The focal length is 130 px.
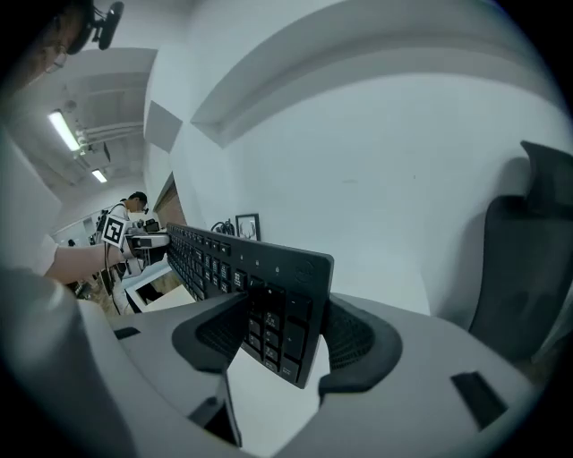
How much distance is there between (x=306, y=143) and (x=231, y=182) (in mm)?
446

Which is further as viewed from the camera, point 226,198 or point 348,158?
point 226,198

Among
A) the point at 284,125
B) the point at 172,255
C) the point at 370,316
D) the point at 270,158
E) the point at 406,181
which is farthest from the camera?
the point at 270,158

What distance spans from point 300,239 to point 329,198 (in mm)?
205

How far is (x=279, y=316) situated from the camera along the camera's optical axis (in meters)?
0.09

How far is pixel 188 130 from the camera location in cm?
47.2

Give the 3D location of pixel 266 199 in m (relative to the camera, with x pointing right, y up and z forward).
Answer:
(-0.088, 0.114, 0.571)

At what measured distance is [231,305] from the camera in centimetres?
8.1

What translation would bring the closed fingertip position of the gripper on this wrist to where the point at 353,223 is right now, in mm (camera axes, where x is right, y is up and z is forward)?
(215, 63, 292)

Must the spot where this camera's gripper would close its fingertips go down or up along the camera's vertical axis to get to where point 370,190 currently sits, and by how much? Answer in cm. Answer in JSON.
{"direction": "up", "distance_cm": 15.2}

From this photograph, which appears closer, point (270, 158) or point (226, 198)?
point (270, 158)

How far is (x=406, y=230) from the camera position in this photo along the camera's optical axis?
1.015 ft

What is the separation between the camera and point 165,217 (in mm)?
2351

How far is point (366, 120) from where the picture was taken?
0.27 m

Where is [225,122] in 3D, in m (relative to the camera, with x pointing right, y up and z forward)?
(-0.309, 0.520, 0.547)

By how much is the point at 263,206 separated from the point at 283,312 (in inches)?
20.91

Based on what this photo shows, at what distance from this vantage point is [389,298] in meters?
0.27

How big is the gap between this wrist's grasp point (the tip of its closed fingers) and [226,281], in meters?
0.05

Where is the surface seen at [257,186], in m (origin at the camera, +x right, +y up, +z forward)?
(-0.129, 0.175, 0.572)

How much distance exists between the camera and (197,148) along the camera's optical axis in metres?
0.52

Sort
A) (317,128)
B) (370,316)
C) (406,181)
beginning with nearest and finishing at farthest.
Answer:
(370,316)
(406,181)
(317,128)

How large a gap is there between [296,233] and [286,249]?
1.455ft

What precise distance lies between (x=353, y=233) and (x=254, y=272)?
1.269 ft

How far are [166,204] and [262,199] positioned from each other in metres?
2.34

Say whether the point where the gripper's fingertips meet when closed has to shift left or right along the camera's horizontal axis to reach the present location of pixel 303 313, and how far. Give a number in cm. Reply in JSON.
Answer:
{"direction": "right", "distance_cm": 1.9}

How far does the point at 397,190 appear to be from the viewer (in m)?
0.29

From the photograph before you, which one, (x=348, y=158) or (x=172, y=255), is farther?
(x=348, y=158)
